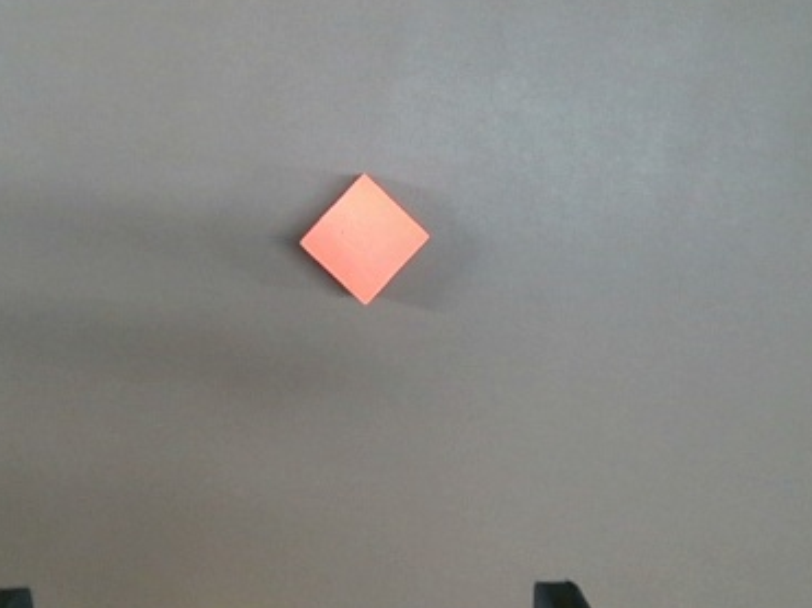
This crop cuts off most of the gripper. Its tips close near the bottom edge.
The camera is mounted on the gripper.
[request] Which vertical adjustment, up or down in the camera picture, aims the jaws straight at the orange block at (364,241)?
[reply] To face the orange block at (364,241) head-on, the arm should shift in its camera frame up.
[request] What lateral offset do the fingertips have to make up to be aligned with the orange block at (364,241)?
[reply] The side offset from the fingertips to the orange block at (364,241) works out to 2.9 cm right.
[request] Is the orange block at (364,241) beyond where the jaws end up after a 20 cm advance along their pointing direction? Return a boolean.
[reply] True
